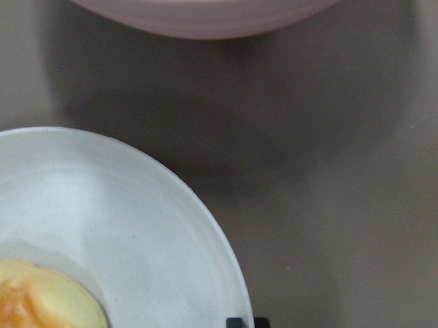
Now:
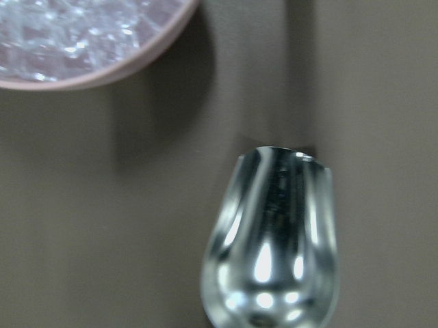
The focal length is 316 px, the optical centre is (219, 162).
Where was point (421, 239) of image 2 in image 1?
out of view
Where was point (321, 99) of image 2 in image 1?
out of view
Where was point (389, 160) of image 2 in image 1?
out of view
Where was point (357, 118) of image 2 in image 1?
out of view
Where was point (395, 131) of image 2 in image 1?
out of view
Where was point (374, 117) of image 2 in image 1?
out of view
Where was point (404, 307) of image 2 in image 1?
out of view
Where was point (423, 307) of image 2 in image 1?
out of view
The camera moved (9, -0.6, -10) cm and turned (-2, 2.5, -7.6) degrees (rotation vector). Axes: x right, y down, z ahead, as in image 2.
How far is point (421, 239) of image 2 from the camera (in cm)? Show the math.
Same point in image 1: out of view, so can't triangulate
Depth ≈ 26.9 cm
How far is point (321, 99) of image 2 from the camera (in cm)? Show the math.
Same point in image 1: out of view, so can't triangulate
Depth ≈ 26.6 cm
